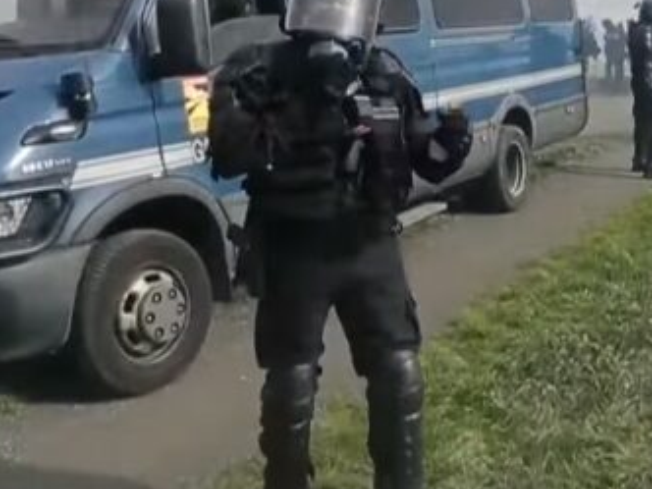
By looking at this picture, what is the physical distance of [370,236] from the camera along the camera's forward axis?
13.4ft

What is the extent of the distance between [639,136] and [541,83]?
189cm

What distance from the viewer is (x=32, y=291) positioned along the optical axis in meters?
5.39

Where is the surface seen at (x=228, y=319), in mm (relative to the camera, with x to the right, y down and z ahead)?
(-566, 439, 7415)

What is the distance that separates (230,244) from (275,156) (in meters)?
2.55

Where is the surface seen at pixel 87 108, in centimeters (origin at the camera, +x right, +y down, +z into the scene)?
(-107, -62, 560)

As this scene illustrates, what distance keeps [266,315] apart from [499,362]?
227 centimetres

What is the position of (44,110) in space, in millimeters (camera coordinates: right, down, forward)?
(-1234, -602, 5499)

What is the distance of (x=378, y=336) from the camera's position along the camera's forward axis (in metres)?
4.11

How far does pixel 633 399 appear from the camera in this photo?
532 centimetres

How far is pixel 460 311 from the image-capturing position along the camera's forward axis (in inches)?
289

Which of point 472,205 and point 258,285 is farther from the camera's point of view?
point 472,205

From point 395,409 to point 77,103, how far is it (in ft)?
7.57

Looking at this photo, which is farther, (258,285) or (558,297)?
(558,297)

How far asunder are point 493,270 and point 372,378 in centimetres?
430

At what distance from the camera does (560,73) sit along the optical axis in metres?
11.5

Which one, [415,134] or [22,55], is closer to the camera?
[415,134]

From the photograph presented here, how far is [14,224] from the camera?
5353mm

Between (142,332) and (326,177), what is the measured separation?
7.52ft

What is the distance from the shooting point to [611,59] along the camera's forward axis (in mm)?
28199

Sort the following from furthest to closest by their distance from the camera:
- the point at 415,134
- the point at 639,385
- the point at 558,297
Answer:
the point at 558,297, the point at 639,385, the point at 415,134

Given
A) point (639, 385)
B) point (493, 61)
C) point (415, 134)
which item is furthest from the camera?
point (493, 61)

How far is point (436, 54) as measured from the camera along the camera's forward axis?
8.81 metres
